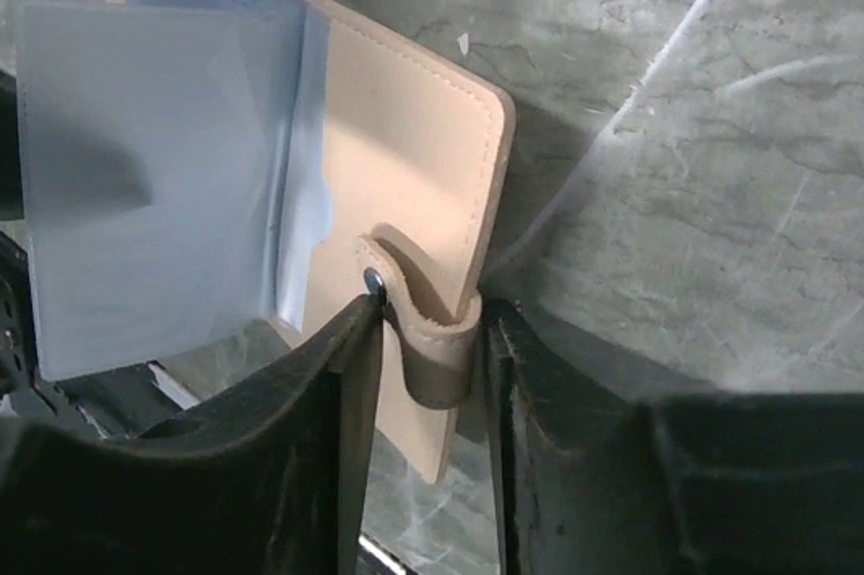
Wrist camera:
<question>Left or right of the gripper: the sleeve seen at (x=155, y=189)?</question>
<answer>left</answer>
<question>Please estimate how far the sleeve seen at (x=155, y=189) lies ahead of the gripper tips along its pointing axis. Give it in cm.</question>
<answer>1.9</answer>
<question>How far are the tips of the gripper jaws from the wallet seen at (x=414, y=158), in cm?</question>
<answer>3.6</answer>
